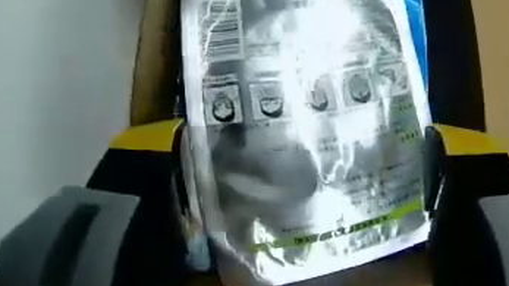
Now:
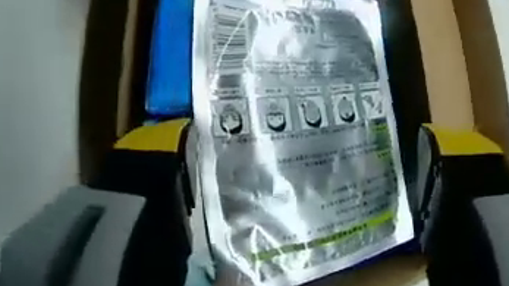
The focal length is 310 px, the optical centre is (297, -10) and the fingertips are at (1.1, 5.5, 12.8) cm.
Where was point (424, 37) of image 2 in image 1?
[484, 7]
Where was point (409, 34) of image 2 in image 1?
[465, 4]
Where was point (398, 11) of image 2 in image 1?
out of view
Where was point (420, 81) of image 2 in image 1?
[474, 55]
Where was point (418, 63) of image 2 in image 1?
[473, 36]
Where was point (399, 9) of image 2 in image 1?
out of view
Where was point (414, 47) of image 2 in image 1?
[469, 18]
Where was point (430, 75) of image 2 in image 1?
[485, 50]
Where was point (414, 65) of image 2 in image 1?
[470, 37]
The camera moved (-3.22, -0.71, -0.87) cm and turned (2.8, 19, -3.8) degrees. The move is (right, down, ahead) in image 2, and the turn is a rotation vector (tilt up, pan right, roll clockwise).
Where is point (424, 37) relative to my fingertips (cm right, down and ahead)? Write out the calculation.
In image 1: (484, 7)
Lens distortion: too large to triangulate
Depth ~ 18.4 cm
Right of the camera ~ 8.1 cm
Down from the camera ~ 3.0 cm
From the fingertips = (right, down, depth) - fingertips = (8.1, 3.0, 18.4) - (1.1, 5.5, 12.8) = (7.0, -2.5, 5.6) cm
Is that point where the fingertips would close? no
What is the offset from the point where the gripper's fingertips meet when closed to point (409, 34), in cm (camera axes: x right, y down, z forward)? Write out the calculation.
In image 1: (465, 4)
Lens distortion: too large to triangulate
Depth ~ 17.7 cm
Right of the camera ~ 6.8 cm
Down from the camera ~ 2.6 cm
From the fingertips = (right, down, depth) - fingertips = (6.8, 2.6, 17.7) - (1.1, 5.5, 12.8) = (5.7, -2.9, 4.9) cm
Is that point where the fingertips would close? no
